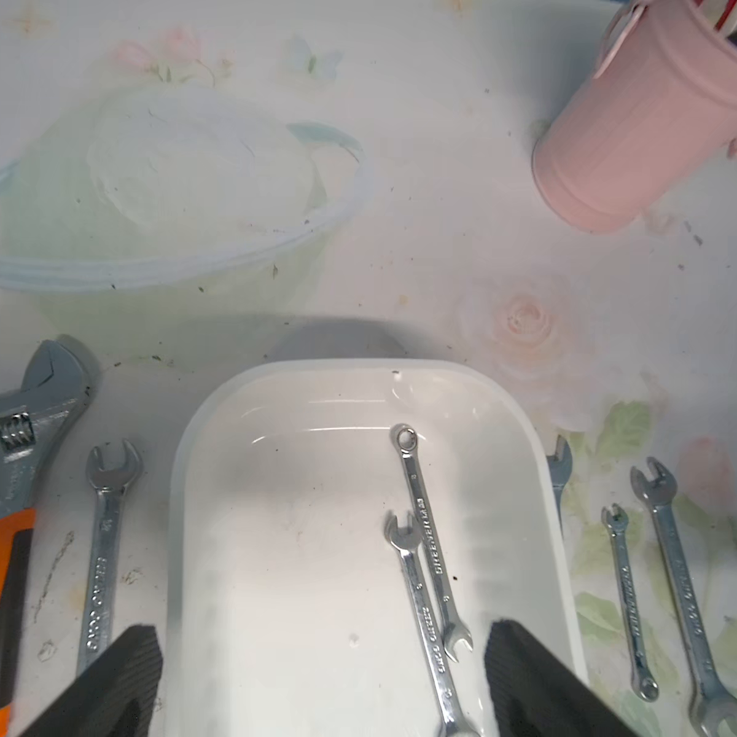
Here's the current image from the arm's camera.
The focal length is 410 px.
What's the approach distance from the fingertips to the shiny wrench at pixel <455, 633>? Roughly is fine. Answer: 0.08 m
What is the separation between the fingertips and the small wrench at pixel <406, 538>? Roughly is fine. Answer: 0.15 m
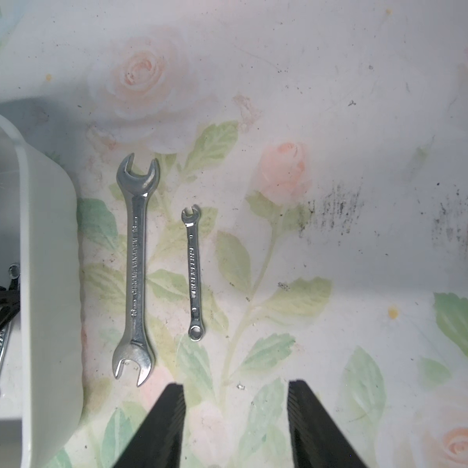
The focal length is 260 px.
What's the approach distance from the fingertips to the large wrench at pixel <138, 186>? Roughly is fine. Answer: 0.15 m
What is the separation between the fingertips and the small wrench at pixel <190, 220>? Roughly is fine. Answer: 0.14 m
